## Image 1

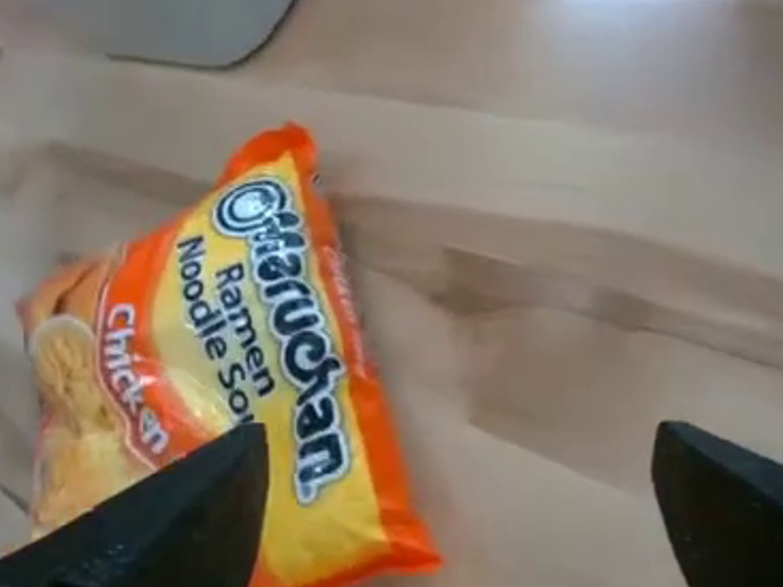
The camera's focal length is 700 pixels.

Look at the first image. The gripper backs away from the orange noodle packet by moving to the right.
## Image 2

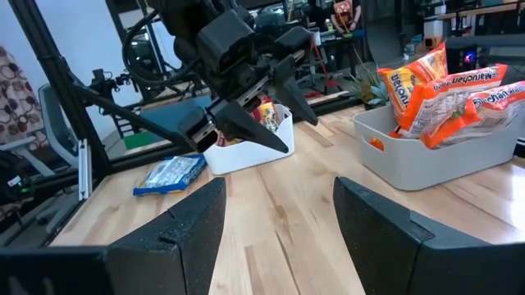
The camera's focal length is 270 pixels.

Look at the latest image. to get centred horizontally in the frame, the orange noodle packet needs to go left.
